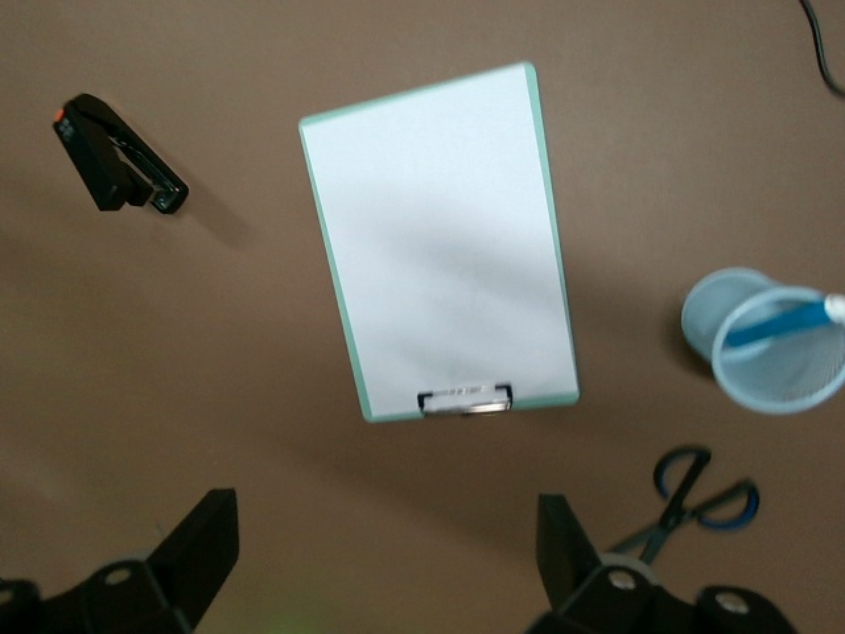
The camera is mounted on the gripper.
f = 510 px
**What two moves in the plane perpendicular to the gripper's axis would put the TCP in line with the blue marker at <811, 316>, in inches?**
Move the gripper 10.6 in right and 1.6 in up.

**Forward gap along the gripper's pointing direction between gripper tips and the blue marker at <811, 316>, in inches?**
About 6.9 in, forward only.

